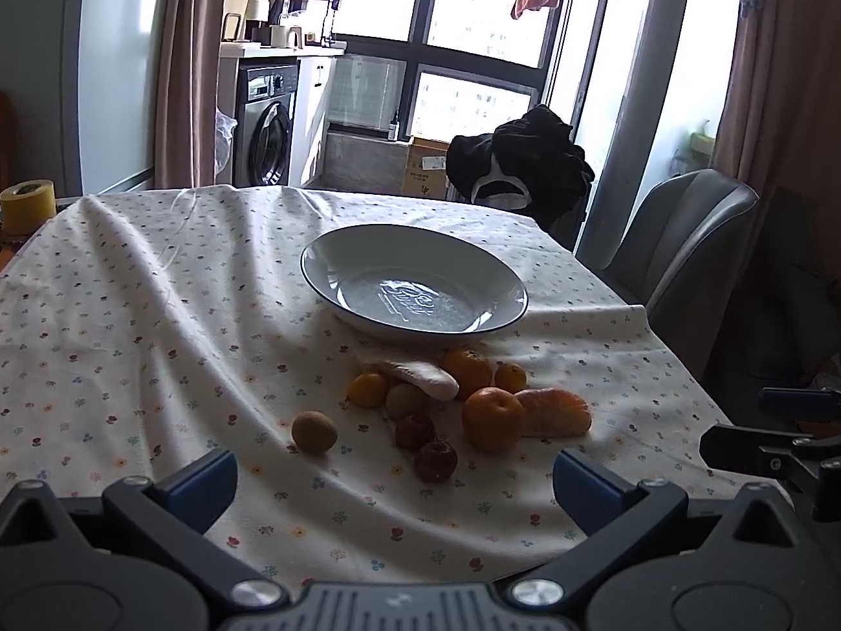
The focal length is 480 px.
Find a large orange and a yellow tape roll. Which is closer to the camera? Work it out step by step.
Large orange: pixel (493, 415), depth: about 29.9 cm
Yellow tape roll: pixel (26, 205), depth: about 45.4 cm
Depths: 29.9 < 45.4
Closer to the camera: large orange
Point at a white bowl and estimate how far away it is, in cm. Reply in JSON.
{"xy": [393, 281], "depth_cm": 47.6}
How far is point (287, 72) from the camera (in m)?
1.913
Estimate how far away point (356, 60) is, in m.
2.715
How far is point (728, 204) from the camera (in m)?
0.930
